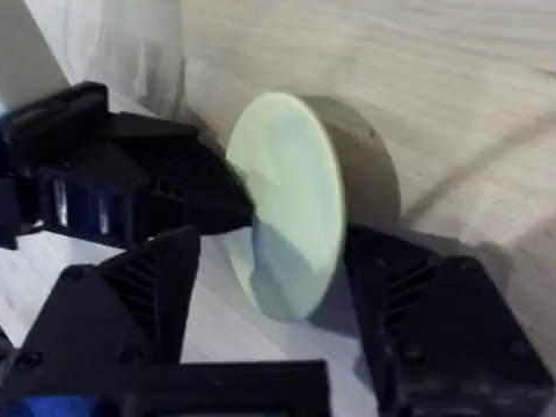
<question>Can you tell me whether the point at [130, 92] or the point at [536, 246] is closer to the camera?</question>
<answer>Going with the point at [536, 246].</answer>
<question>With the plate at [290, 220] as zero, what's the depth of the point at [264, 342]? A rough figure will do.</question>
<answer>The point at [264, 342] is farther by 5 centimeters.</answer>
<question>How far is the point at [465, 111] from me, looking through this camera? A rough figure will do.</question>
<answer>I'd say 18 centimeters.</answer>
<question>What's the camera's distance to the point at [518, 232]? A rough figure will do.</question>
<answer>17 centimeters.</answer>
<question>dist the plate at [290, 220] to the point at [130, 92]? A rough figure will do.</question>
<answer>Somewhere around 19 centimeters.</answer>
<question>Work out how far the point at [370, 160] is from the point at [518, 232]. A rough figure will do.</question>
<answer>Somewhere around 7 centimeters.</answer>
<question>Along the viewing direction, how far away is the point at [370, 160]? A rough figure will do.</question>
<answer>Close to 21 centimeters.</answer>
